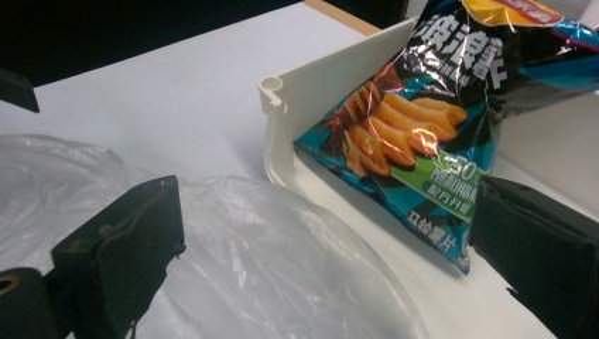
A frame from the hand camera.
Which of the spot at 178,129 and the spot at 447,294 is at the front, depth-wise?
the spot at 447,294
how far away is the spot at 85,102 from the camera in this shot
around 34.8 cm
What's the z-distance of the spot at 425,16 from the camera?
around 22.1 cm
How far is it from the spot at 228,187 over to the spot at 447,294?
around 16.3 cm
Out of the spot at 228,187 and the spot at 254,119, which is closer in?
the spot at 228,187
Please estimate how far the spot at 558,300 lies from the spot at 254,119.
around 29.3 cm
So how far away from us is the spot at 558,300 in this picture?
around 6.4 cm
